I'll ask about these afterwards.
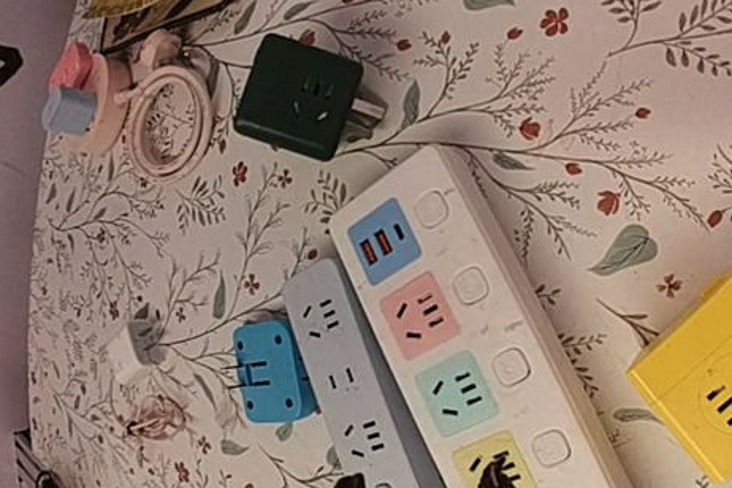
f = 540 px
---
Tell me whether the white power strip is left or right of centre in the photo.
Right
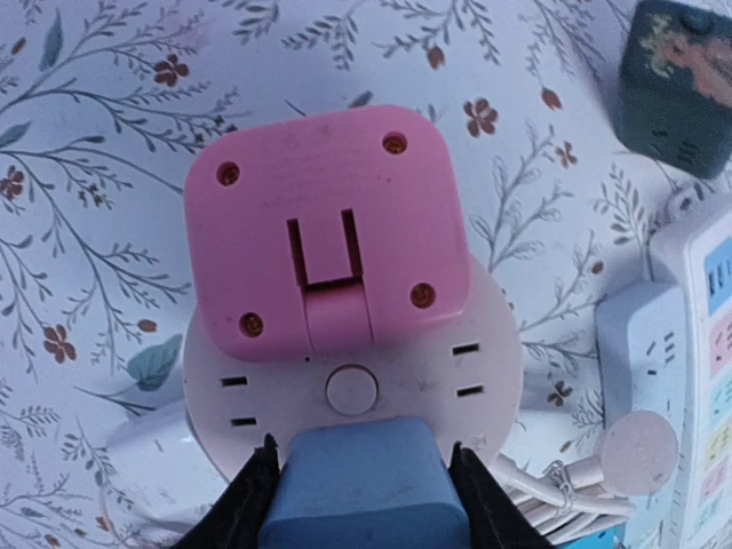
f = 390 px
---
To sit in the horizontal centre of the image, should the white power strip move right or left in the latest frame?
Left
